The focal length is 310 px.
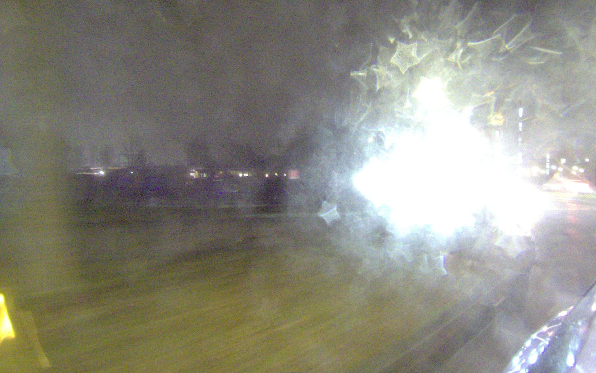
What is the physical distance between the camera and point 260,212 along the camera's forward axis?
40.7 ft

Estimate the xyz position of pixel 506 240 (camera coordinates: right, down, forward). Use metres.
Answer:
(5.00, 1.30, 7.26)

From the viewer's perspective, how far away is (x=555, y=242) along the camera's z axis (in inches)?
303

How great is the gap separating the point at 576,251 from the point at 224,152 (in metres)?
77.1

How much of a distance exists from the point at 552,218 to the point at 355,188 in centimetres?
1298

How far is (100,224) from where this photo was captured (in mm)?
8467

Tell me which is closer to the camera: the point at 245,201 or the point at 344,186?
the point at 245,201

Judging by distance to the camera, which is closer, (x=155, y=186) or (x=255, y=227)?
(x=255, y=227)

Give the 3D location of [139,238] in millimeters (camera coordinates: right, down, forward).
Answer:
(-3441, 1191, 6847)

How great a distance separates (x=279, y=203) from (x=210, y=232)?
336 inches

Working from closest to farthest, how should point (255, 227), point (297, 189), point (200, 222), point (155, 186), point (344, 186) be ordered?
point (255, 227) < point (200, 222) < point (155, 186) < point (297, 189) < point (344, 186)

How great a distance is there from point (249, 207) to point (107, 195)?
762 cm

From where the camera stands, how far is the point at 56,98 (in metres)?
3.21

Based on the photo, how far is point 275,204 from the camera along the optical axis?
16.2 m

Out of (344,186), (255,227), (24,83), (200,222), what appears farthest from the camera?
(344,186)

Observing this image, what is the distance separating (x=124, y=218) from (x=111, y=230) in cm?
149

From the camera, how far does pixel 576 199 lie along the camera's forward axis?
70.1 feet

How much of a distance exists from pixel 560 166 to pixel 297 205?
47288mm

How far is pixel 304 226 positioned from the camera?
29.4ft

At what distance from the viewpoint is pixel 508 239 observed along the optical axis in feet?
24.5

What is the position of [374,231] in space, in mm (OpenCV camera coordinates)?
(2237, 1292, 8563)

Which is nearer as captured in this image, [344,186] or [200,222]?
[200,222]

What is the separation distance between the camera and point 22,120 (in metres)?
2.89
